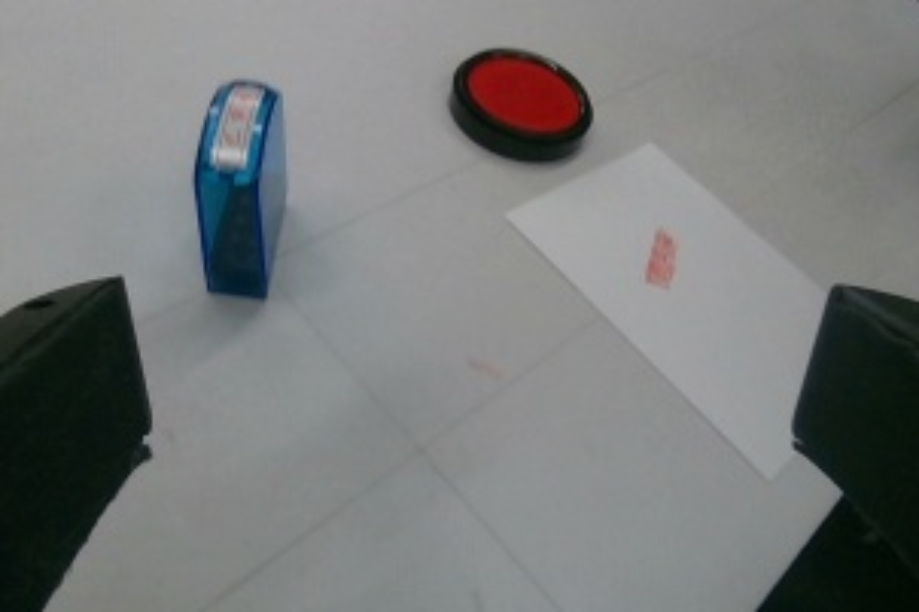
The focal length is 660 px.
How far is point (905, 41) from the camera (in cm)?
45.3
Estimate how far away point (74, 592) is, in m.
0.170
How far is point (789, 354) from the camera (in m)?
0.271
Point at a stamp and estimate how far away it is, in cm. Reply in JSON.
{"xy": [238, 187], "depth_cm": 19.3}
